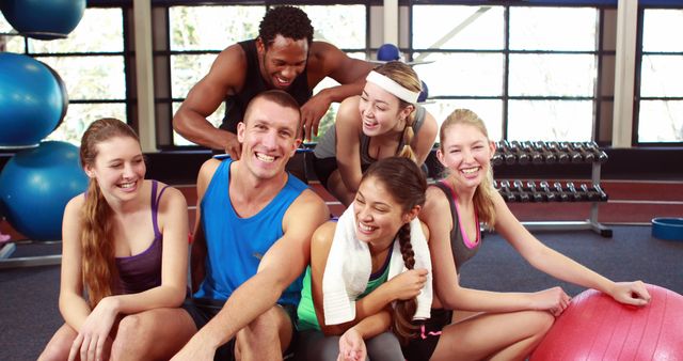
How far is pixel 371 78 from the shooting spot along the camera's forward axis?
2.40 m

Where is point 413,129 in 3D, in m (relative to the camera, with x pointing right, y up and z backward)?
(0.29, 0.21, -2.61)

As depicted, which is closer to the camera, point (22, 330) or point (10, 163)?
point (22, 330)

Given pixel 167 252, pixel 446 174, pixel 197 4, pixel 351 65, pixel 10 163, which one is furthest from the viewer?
pixel 197 4

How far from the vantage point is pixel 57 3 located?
4.06 meters

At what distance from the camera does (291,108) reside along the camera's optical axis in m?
2.07

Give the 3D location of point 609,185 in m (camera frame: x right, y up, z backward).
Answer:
(3.46, -0.06, -8.23)

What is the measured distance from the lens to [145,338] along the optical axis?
69.6 inches

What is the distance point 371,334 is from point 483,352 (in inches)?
19.7

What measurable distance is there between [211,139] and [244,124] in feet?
1.31

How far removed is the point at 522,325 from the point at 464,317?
15.1 inches

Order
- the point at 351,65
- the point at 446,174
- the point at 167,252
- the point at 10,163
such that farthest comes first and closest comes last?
the point at 10,163
the point at 351,65
the point at 446,174
the point at 167,252

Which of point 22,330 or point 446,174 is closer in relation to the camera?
point 446,174

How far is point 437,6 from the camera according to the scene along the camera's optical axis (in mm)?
8477

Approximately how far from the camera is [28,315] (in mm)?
3520

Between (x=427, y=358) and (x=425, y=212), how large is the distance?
0.49 m

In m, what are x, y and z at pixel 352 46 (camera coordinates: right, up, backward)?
(0.15, 1.76, -8.38)

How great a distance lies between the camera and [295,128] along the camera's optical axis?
6.81 ft

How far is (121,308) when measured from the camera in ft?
5.99

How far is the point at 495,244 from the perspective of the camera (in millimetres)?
5191

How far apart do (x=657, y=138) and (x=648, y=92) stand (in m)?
0.68

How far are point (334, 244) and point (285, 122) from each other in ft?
1.42

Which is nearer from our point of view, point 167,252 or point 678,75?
point 167,252
